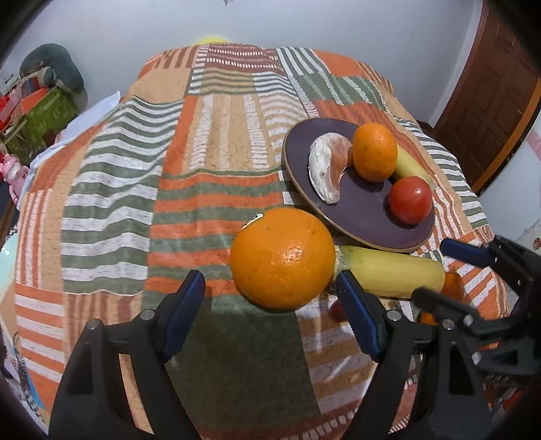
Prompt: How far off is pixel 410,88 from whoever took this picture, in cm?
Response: ~123.5 cm.

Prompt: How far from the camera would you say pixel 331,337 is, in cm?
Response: ~12.5 cm.

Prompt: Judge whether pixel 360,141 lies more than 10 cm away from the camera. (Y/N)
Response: Y.

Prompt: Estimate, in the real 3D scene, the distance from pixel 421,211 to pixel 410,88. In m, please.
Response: ~1.878 m.

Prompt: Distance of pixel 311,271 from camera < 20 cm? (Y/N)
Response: Y.

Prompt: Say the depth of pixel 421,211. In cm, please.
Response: ~16.3 cm.

